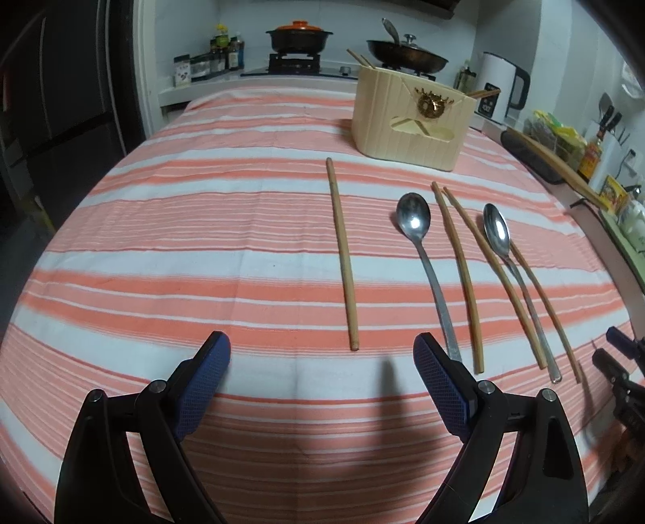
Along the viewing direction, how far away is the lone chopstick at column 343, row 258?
From the viewpoint of this photo, the lone chopstick at column 343, row 258 is 6.8 inches away.

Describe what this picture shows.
Black gripper jaws face a striped cloth-covered table holding spoons, chopsticks and a cream holder, with pans on a stove in the kitchen behind.

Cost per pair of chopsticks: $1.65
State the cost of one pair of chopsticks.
$1.65

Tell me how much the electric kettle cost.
I can't tell the kettle's price from a photo.

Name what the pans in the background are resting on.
The stove

